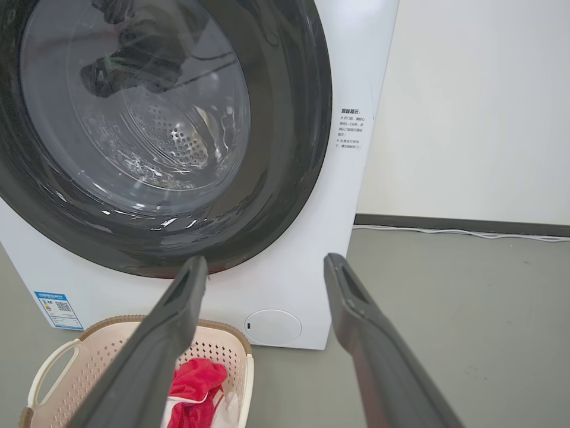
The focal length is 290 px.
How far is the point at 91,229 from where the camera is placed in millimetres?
407

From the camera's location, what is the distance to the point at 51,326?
1.975ft

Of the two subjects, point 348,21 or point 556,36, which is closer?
point 348,21

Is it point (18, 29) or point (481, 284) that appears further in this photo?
point (481, 284)

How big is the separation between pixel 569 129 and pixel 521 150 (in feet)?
0.400

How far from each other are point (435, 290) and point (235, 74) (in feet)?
2.288

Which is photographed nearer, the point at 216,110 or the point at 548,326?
the point at 216,110

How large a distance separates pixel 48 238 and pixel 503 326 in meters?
0.907

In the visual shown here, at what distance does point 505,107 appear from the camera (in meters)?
0.760

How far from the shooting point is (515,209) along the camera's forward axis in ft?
3.052

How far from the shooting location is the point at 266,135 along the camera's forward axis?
0.340 m

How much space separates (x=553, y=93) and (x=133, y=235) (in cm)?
100.1

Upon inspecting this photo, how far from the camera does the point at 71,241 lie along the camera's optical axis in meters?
0.410

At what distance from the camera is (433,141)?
813mm

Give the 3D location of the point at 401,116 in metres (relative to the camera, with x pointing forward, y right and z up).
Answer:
(0.776, 0.302, 0.253)

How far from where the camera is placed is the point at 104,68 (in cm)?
34.4

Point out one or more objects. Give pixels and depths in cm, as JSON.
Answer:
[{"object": "basket", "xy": [103, 346], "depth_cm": 46.0}]

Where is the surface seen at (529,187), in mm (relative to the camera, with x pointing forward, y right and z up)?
(886, 714, 77)
